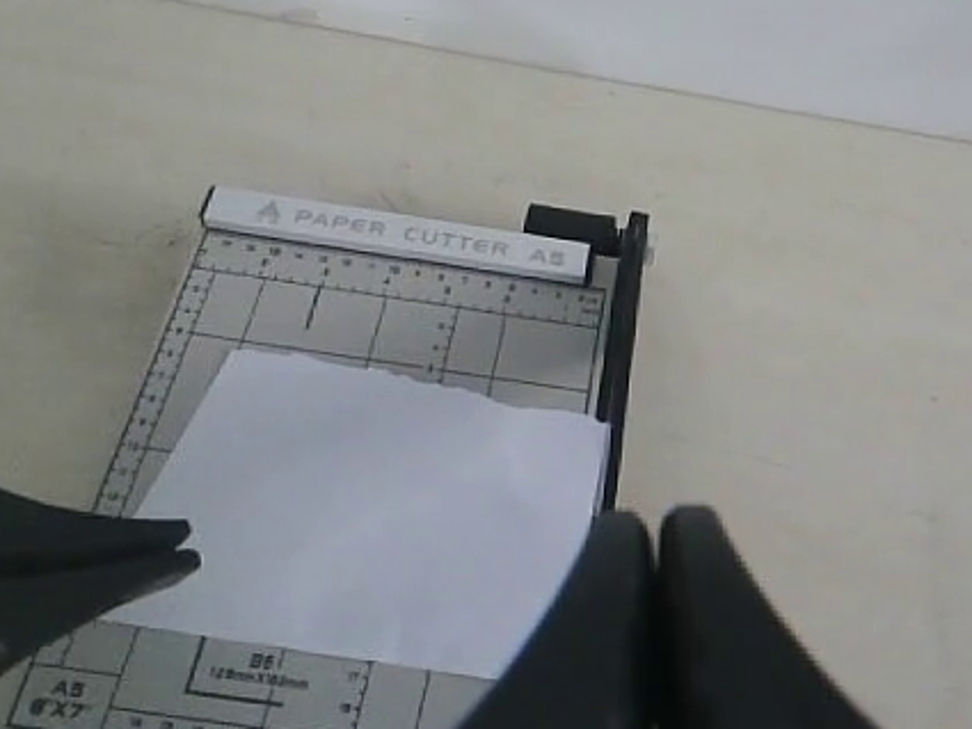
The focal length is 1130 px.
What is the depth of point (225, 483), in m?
0.424
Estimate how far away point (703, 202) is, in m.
0.564
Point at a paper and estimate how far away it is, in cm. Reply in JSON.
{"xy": [383, 517], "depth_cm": 42.3}
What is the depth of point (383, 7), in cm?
58.7
